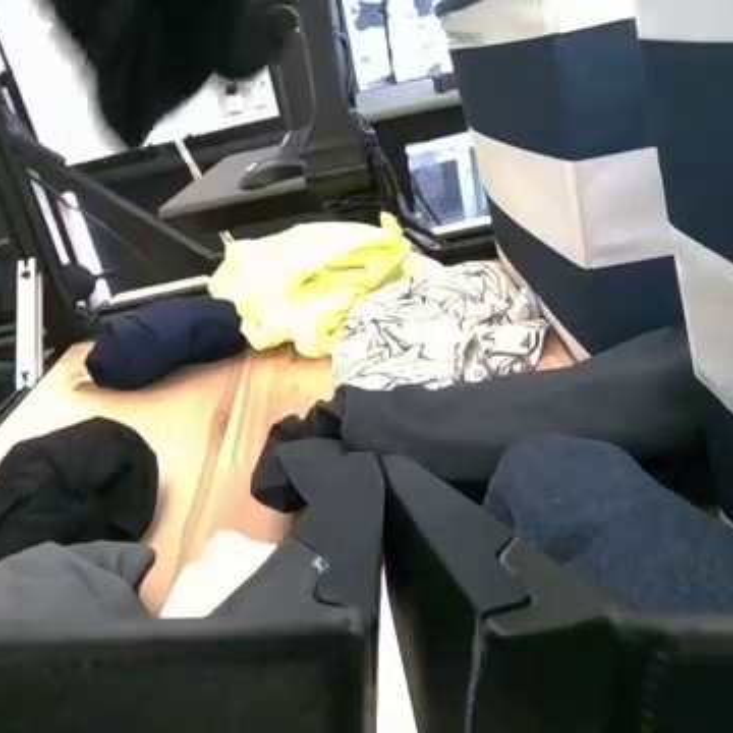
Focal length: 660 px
Relative to the jaws and in their own frame, the grey garment at (55,587) is 13.0 centimetres to the left, 13.5 centimetres down and 14.0 centimetres forward.
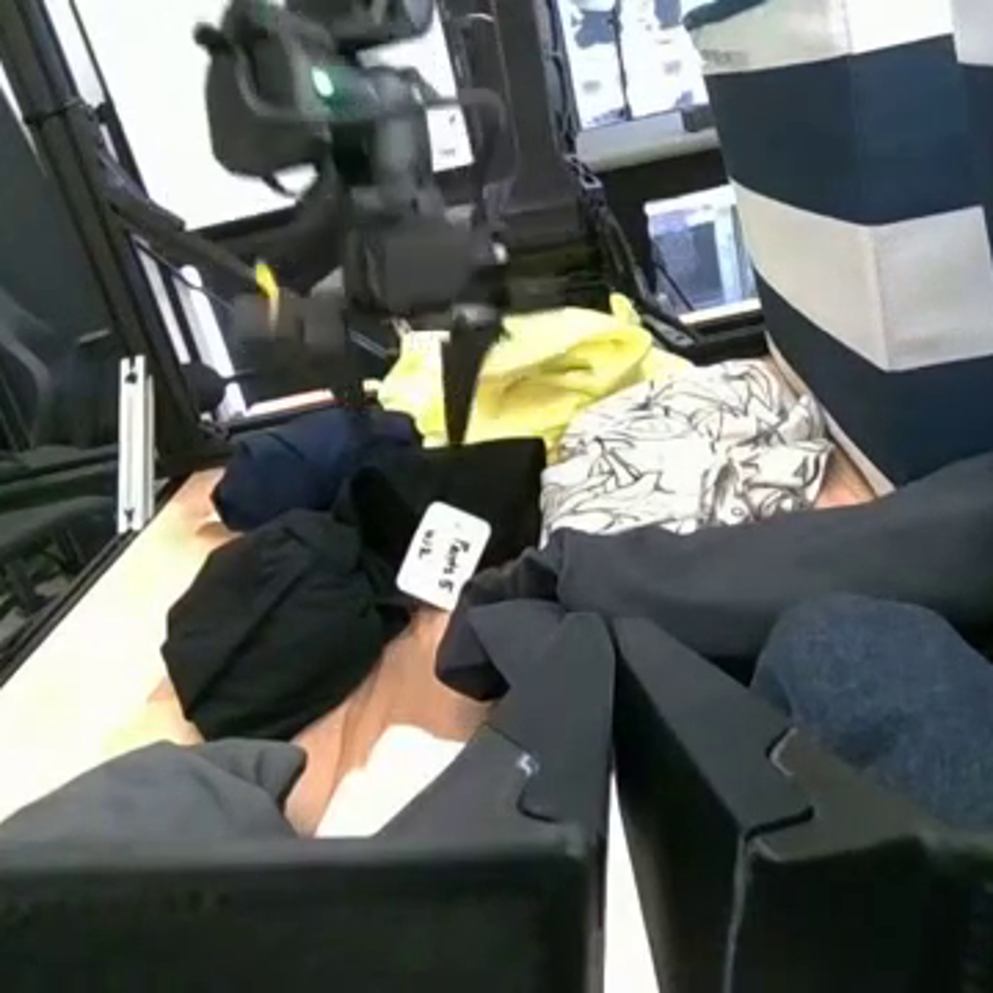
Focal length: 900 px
Relative to the jaws and in their own frame, the grey garment at (175,801) is 12.8 centimetres to the left, 13.6 centimetres down and 13.9 centimetres forward.
